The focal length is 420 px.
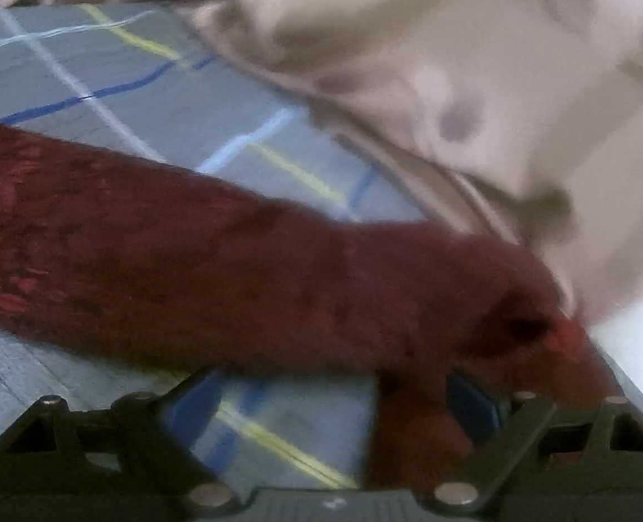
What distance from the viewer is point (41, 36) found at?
9.25 inches

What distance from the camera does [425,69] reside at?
18.30 inches

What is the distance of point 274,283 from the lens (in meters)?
0.211

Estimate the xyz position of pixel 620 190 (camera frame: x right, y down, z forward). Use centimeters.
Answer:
(38.9, -9.5, 43.4)

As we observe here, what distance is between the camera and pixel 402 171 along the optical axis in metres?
0.428

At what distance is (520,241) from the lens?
0.517 meters

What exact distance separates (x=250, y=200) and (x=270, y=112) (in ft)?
0.540

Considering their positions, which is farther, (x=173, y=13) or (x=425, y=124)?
(x=425, y=124)

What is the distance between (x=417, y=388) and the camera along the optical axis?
214mm

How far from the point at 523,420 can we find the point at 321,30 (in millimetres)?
396

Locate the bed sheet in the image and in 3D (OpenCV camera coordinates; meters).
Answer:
(76, 68), at (-0.179, -0.140, 0.240)

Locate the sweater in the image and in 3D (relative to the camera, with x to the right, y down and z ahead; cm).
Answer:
[182,258], at (-6.4, -0.1, 18.4)

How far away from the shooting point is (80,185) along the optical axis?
0.554ft

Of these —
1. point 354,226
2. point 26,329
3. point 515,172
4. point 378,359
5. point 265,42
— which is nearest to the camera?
point 26,329

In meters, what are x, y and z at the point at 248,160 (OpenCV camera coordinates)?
(-0.052, -0.071, 0.285)

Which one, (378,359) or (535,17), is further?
(535,17)

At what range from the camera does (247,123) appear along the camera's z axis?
1.061ft

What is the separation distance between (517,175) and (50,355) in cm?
50.8

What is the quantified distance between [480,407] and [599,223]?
19.87 inches
